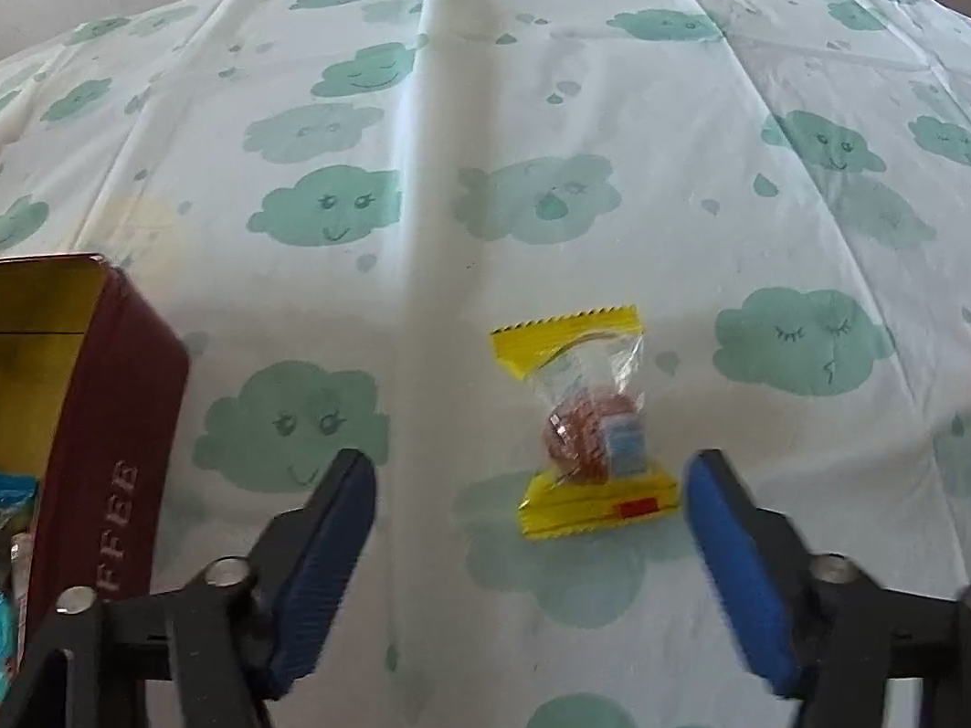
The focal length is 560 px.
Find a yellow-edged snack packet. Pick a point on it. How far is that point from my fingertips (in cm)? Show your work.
Where the fingertips would meet: at (532, 460), depth ≈ 13.1 cm
Yellow-edged snack packet: at (600, 478), depth ≈ 13.6 cm
Ahead = object depth - fingertip depth = 13.6 - 13.1 = 0.5 cm
Right of the fingertips ≈ 1.7 cm
Down from the fingertips ≈ 0.6 cm
Straight-line distance = √(ahead² + right² + down²) = √(0.5² + 1.7² + 0.6²) = 1.9 cm
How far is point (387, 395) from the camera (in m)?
0.164
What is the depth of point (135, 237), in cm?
20.0
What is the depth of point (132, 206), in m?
0.211
